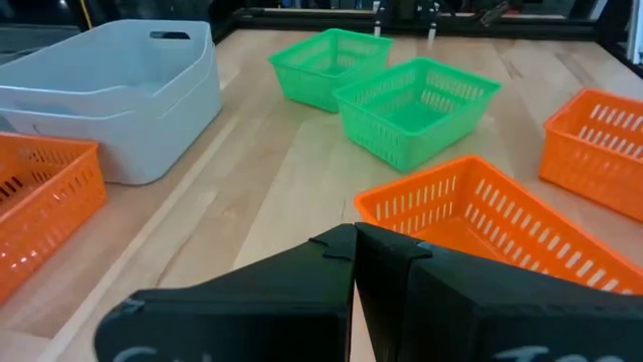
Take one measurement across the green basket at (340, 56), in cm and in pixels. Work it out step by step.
Real size ≈ 17.5 cm
Edges: (283, 93), (392, 43)
Apparent size = √((392 − 283)² + (93 − 43)²) = 120 px
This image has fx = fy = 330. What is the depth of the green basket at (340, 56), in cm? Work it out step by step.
Depth = focal length × real size ÷ apparent size = 330 × 17.5 ÷ 120 = 48.1 cm
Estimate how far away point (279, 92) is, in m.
0.498
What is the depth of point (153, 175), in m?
0.341
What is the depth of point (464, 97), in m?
0.405
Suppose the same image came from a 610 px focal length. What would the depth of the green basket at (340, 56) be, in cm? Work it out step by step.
Depth = focal length × real size ÷ apparent size = 610 × 17.5 ÷ 120 = 89.0 cm
